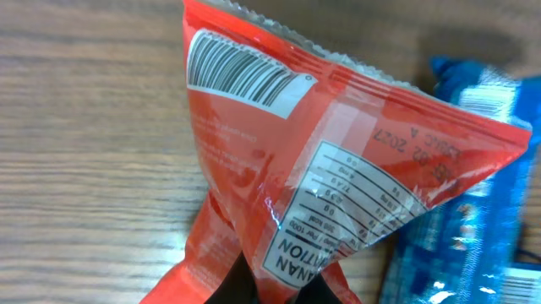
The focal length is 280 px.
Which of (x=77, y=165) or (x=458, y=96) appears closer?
(x=458, y=96)

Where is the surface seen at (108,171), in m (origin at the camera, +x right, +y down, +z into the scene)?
(-0.093, 0.011, 0.155)

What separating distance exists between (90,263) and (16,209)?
52 millimetres

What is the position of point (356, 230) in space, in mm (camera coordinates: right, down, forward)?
(22, 20, 71)

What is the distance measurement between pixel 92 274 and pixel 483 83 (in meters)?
0.22

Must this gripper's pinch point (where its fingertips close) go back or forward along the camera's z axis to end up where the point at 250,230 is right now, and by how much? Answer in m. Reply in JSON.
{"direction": "back", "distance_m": 0.022}

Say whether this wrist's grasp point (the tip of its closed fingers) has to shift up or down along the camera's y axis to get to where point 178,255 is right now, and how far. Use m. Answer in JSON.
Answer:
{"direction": "down", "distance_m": 0.026}

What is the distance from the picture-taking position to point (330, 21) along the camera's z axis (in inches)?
5.75

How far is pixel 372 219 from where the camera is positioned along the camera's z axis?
72 millimetres

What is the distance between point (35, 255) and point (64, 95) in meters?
0.10

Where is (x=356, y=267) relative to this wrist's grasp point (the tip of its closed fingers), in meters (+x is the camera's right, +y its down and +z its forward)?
(0.050, 0.034, 0.065)

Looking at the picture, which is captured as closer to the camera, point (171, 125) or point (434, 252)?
point (434, 252)

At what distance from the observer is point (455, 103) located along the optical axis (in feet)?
0.38

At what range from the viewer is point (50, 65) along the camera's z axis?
0.490 feet

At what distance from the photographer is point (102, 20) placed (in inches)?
5.79

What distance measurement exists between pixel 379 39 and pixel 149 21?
125 millimetres

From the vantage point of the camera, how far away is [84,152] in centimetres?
15.4

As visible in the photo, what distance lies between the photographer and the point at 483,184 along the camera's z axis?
0.371ft

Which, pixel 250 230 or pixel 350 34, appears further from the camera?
pixel 350 34

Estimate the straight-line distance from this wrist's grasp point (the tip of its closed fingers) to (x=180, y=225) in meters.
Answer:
0.08

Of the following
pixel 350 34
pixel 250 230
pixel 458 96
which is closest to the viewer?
pixel 250 230

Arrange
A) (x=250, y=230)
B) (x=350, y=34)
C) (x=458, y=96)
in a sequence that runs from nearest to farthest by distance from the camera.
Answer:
(x=250, y=230), (x=458, y=96), (x=350, y=34)

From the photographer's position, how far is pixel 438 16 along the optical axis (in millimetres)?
146

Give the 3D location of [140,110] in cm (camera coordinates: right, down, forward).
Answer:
(-7.3, -2.4, 15.2)

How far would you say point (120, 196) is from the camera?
0.16m

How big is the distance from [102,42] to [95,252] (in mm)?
120

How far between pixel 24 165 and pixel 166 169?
0.08m
